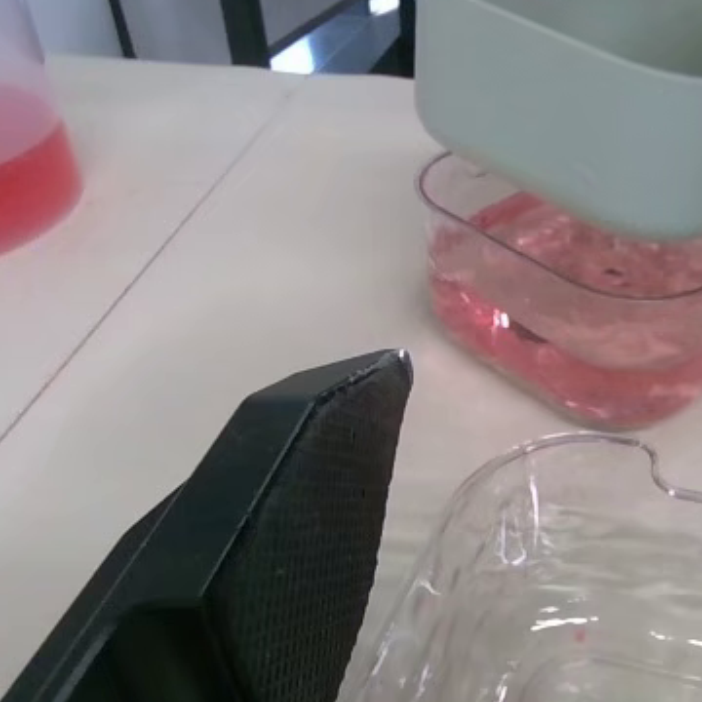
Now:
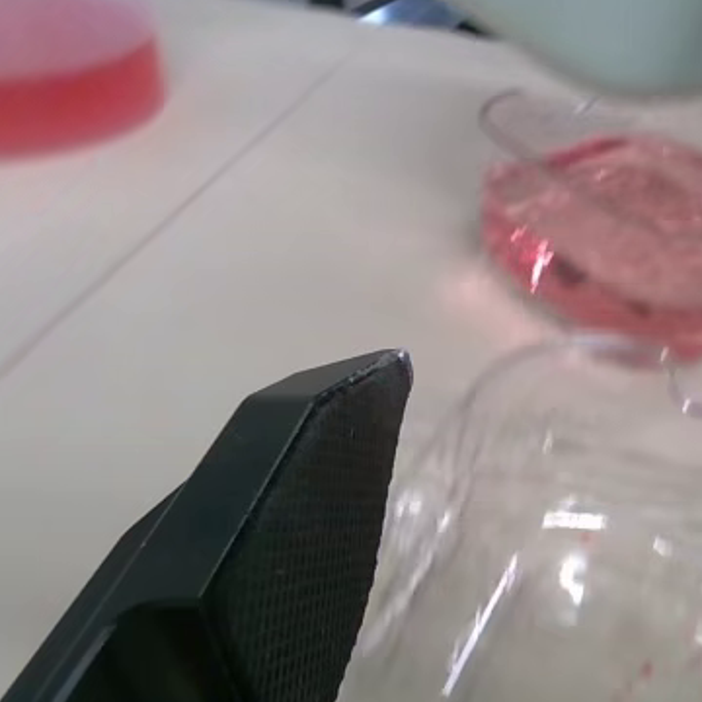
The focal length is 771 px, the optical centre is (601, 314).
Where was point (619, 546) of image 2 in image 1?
[616, 641]
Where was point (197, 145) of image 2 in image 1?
[121, 235]
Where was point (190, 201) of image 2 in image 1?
[118, 302]
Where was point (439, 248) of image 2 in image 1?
[391, 322]
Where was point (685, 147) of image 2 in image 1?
hidden
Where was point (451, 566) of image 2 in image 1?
[442, 693]
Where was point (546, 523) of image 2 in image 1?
[537, 626]
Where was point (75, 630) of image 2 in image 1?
on the gripper
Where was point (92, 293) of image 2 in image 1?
[19, 423]
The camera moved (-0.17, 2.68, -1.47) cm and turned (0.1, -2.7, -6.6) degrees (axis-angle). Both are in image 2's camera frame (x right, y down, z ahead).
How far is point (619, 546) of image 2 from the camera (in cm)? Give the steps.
In image 1: (616, 641)
Lens distortion: small
With the camera's turn undone = (616, 641) rotated by (-0.1, 2.7, 6.6) degrees = (614, 645)
Shift in y = 645 - 546 = 99 px
Pixels from centre = 645 - 314 = 331 px
Depth = (focal length × move down - pixels from centre × move ahead) / shift = (771 × 2.68 - 331 × (-1.47)) / 99 = (2066.28 - (-486.57)) / 99 = 2552.85 / 99 = 25.8 cm
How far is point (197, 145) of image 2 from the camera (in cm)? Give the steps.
In image 1: (121, 235)
Lens distortion: too large to triangulate
Depth ≈ 43.8 cm
